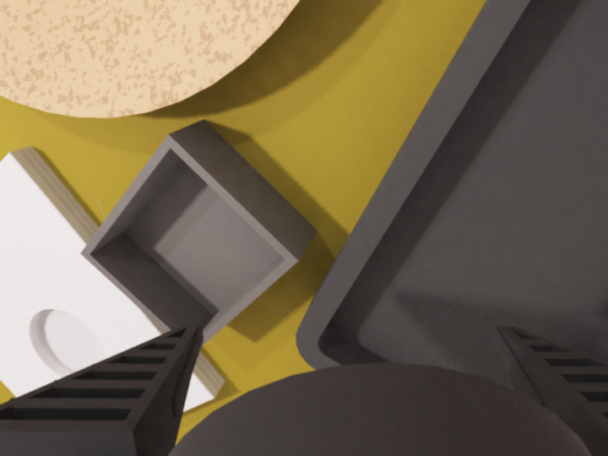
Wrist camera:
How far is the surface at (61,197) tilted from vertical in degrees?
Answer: 0°
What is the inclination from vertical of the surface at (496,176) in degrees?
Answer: 90°
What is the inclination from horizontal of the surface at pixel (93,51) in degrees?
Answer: 27°
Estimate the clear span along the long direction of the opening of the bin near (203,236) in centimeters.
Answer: 6.3 cm
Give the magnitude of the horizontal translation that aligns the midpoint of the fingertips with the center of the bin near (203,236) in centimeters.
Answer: 7.1 cm
